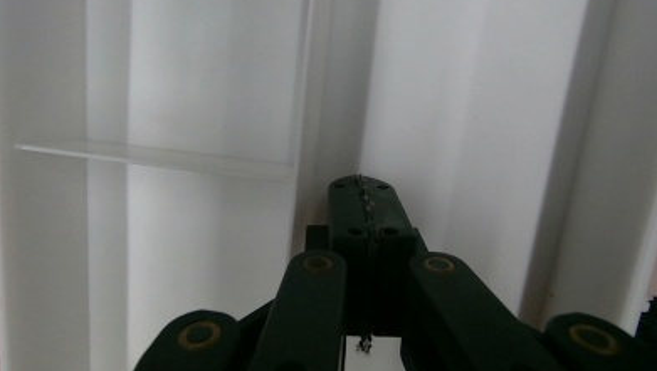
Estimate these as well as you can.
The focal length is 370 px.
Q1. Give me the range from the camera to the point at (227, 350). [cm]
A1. 5 centimetres

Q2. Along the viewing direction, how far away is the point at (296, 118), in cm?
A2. 11 centimetres

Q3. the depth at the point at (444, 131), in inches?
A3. 4 inches

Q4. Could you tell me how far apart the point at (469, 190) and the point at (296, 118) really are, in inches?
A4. 2 inches

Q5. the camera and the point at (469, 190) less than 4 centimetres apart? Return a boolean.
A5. false

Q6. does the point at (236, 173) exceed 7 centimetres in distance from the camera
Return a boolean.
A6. true

